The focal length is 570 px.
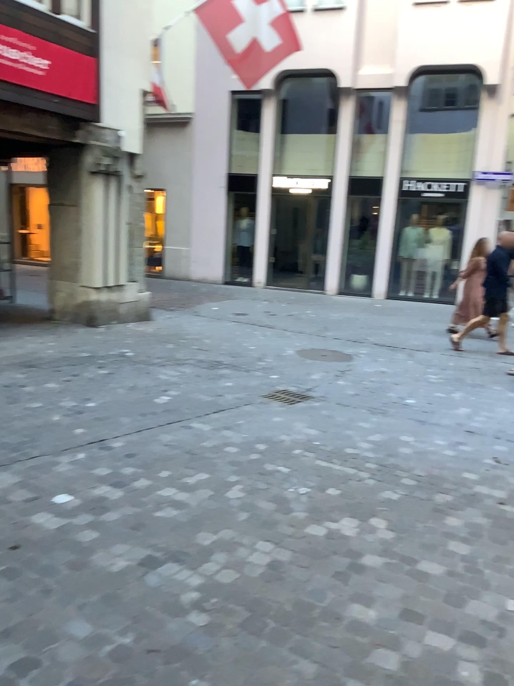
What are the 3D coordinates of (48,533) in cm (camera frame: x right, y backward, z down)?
(-91, -249, 87)

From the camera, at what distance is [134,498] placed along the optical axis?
9.50 ft

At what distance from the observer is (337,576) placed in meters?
2.34

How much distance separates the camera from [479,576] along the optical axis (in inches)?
95.8

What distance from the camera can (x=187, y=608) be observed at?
2.05 meters

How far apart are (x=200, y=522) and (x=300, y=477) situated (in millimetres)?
849

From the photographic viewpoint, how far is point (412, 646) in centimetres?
195

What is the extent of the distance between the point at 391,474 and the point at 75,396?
2.56 meters

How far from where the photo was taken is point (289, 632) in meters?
1.96

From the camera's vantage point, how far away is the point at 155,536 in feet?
8.32

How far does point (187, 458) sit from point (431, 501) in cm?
145

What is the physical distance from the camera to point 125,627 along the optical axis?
6.28ft

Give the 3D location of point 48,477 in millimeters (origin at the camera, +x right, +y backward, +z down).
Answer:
(-1124, -3074, 765)

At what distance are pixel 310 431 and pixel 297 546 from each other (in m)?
1.73

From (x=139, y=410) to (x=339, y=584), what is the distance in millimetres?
2499

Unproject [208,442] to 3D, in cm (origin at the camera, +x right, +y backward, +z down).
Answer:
(-32, -384, 72)

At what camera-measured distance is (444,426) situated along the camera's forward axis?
4680 mm
